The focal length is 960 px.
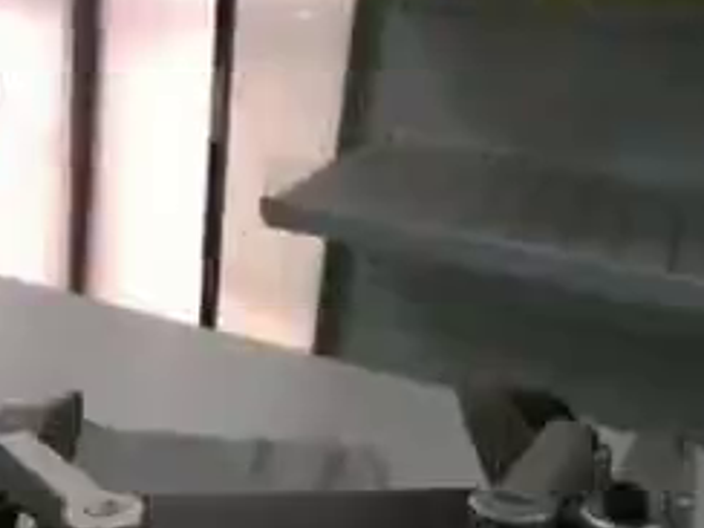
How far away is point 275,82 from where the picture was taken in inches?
58.84

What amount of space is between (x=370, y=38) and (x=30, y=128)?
3.130ft

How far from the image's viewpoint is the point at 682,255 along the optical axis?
43.95 inches

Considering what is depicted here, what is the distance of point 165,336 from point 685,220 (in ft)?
2.69

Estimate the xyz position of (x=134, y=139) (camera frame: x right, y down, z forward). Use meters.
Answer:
(-0.458, -0.259, 1.959)

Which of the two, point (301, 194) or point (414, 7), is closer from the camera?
point (301, 194)

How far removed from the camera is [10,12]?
2005mm

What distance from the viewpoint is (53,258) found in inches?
84.09

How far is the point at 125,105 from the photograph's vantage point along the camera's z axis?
194.3 centimetres

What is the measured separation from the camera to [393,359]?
1.58 m

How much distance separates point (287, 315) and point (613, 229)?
0.65m

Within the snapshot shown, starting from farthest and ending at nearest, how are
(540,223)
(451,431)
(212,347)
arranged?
(540,223) > (212,347) > (451,431)

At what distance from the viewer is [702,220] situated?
1245 mm

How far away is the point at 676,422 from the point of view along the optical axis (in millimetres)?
1461

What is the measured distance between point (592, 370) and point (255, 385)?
100.1 centimetres

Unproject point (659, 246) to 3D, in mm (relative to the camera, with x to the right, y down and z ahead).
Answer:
(347, -21, 1132)

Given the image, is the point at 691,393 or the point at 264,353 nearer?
the point at 264,353

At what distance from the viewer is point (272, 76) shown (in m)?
1.50

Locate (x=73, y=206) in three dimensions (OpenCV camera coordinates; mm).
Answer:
(-614, -126, 2049)

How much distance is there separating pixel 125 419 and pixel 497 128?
1.03 metres

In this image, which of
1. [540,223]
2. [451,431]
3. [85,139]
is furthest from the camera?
[85,139]

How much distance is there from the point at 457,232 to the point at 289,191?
22.7cm

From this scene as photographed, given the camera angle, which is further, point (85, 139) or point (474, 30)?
point (85, 139)
